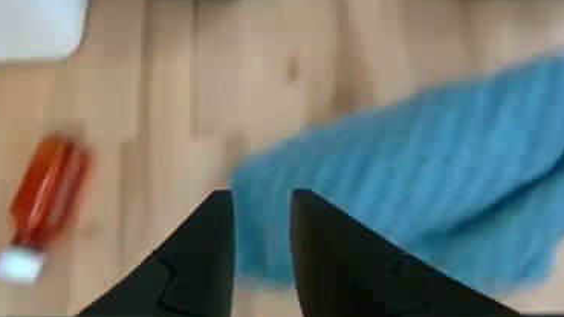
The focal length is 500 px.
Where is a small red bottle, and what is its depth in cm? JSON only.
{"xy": [45, 204], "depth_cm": 35.7}
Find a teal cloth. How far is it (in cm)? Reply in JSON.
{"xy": [476, 169], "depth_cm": 29.7}
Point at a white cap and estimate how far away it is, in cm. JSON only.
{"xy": [20, 261], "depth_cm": 34.3}
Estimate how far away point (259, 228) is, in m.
0.32
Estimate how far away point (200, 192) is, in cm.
37.9
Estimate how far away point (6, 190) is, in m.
0.39
